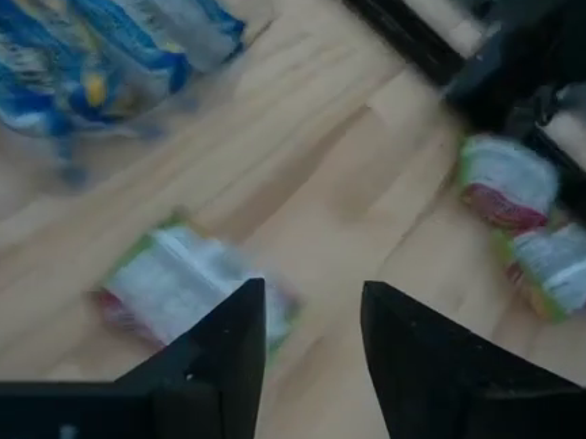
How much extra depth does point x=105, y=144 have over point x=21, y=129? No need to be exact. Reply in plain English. Something like 0.11 m.
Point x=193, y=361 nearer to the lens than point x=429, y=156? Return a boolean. True
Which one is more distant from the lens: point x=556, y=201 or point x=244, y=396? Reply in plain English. Point x=556, y=201 is the more distant one.
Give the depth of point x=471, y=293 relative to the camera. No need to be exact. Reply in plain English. Estimated at 0.48 m.
